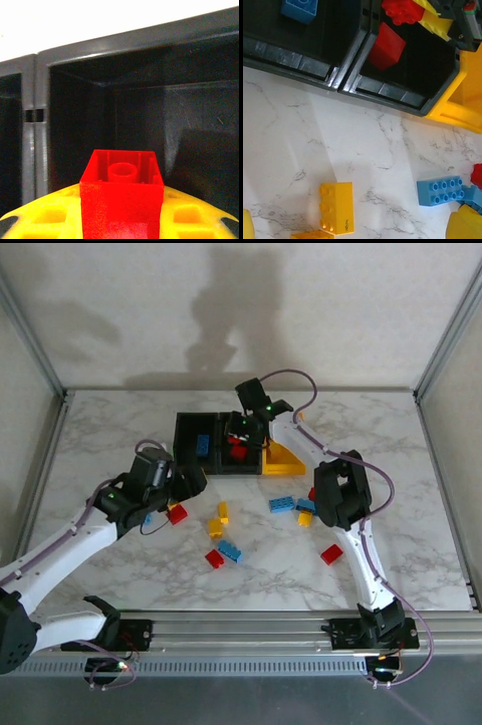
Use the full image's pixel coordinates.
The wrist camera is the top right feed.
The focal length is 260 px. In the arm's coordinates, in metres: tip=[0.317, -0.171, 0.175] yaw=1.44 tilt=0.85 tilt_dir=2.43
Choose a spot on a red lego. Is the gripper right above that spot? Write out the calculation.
Red lego: at (388, 47)
Spot straight below the gripper: (255, 200)
Error right in the image ≈ 0.126 m
Error up in the image ≈ 0.169 m
Image right, in the arm's axes = (cos(yaw), sin(yaw)) = (cos(1.44), sin(1.44)) = (0.130, 0.991)
Image up, in the arm's axes = (-sin(yaw), cos(yaw)) = (-0.991, 0.130)
Move = error right × image right + error up × image up = 0.126 × (0.130, 0.991) + 0.169 × (-0.991, 0.130) = (-0.151, 0.147) m
New position = tip + move = (0.317, -0.171) + (-0.151, 0.147) = (0.166, -0.024) m
Distance to move = √((-0.151)² + 0.147²) = 0.211 m
Lined up (within 0.02 m)? 0.211 ≥ 0.02, so no
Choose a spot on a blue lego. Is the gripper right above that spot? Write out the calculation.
Blue lego: at (301, 0)
Spot straight below the gripper: (255, 200)
Error right in the image ≈ 0.027 m
Error up in the image ≈ 0.197 m
Image right, in the arm's axes = (cos(yaw), sin(yaw)) = (cos(1.44), sin(1.44)) = (0.130, 0.991)
Image up, in the arm's axes = (-sin(yaw), cos(yaw)) = (-0.991, 0.130)
Move = error right × image right + error up × image up = 0.027 × (0.130, 0.991) + 0.197 × (-0.991, 0.130) = (-0.192, 0.052) m
New position = tip + move = (0.317, -0.171) + (-0.192, 0.052) = (0.125, -0.119) m
Distance to move = √((-0.192)² + 0.052²) = 0.199 m
Lined up (within 0.02 m)? 0.199 ≥ 0.02, so no
